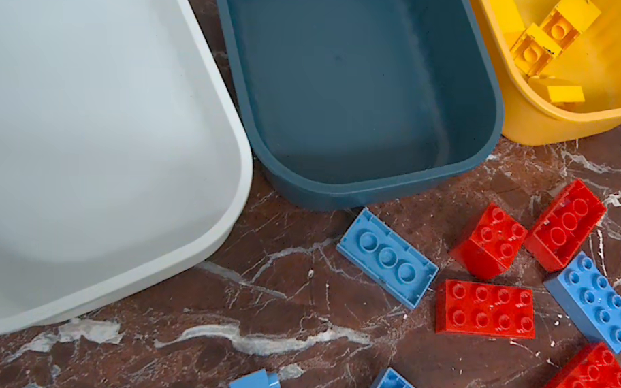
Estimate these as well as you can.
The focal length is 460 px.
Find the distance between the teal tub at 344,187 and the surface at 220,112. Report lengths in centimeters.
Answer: approx. 8 centimeters
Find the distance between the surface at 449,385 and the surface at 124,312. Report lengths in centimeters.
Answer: approx. 20 centimeters
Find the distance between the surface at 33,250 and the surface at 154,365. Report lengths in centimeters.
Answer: approx. 9 centimeters
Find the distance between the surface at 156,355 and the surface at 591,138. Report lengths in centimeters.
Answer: approx. 36 centimeters
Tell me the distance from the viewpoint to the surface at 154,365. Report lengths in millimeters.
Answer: approx. 276 millimeters
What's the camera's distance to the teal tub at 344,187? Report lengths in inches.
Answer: approx. 10 inches
